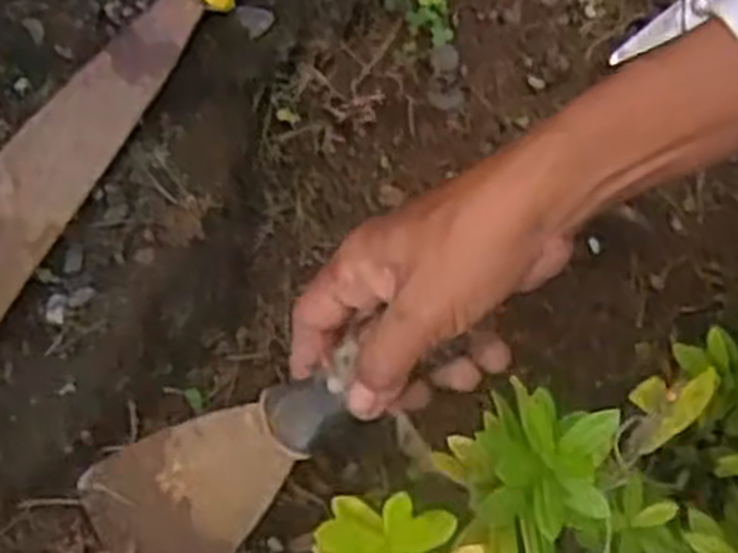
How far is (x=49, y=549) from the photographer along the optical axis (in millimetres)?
526

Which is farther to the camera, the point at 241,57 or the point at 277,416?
the point at 241,57

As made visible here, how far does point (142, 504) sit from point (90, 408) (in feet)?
0.19

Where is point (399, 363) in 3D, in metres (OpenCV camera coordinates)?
(0.012, 0.033, 0.414)

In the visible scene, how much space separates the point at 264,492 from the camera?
1.508 feet

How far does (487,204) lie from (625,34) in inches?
10.84

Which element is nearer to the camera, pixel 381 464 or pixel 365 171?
pixel 381 464

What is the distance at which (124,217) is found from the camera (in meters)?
0.52

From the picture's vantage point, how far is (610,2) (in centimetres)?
63.2

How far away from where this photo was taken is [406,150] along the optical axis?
1.997 ft

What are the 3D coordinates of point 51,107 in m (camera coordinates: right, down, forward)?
(-0.145, -0.078, 0.503)

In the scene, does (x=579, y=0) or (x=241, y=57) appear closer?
(x=241, y=57)

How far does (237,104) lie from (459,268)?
19.8 cm

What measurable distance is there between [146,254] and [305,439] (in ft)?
0.41

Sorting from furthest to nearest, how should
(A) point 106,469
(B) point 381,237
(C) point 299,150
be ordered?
(C) point 299,150 → (A) point 106,469 → (B) point 381,237

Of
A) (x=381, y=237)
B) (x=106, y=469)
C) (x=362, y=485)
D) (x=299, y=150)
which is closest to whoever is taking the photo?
(x=381, y=237)

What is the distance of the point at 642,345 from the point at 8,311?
1.008 feet

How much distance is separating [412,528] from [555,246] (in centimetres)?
18.9

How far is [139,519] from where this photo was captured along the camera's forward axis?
0.48 meters

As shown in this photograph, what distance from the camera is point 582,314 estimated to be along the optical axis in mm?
557

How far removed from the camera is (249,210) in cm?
55.7

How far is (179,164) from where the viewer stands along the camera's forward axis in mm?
541

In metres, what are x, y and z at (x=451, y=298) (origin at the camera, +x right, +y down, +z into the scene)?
(0.031, 0.008, 0.405)
